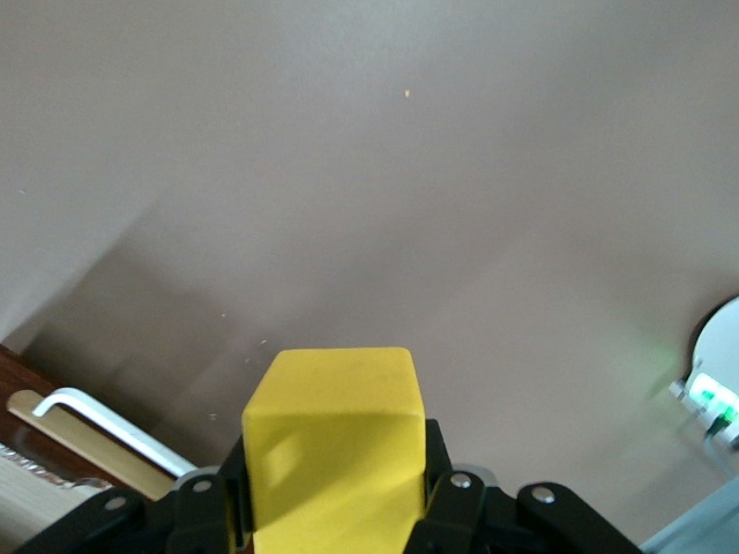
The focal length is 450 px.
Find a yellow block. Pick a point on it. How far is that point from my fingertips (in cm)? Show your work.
Where the fingertips would meet: pixel (342, 441), depth ≈ 16.4 cm
Yellow block: pixel (335, 432), depth ≈ 12.4 cm
Ahead = object depth - fingertip depth = 12.4 - 16.4 = -4.0 cm
Right of the fingertips ≈ 0.1 cm
Down from the fingertips ≈ -1.7 cm
Distance = √(ahead² + right² + down²) = √((-4.0)² + 0.1² + (-1.7)²) = 4.3 cm
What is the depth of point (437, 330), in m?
0.535
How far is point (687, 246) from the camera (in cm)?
52.3
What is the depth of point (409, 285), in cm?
51.5
